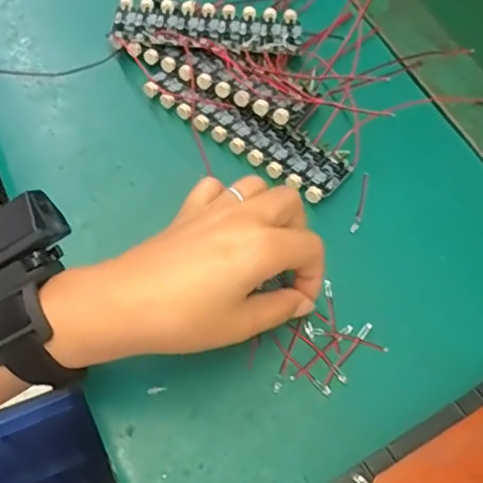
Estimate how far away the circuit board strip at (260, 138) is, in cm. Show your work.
Endpoints: (153, 75), (337, 189)
Real size ≈ 15.2 cm
Size in pixels = √((337 - 153)² + (189 - 75)²) = 216 px
Focal length ≈ 580 px
Distance from the camera = focal length × real size / size in pixels = 580 × 15.2 / 216 = 40.8 cm
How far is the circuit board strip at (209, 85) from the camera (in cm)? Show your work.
Endpoints: (110, 38), (308, 106)
Real size ≈ 15.1 cm
Size in pixels = √((308 - 110)² + (106 - 38)²) = 209 px
Distance from the camera = focal length × real size / size in pixels = 580 × 15.1 / 209 = 41.9 cm
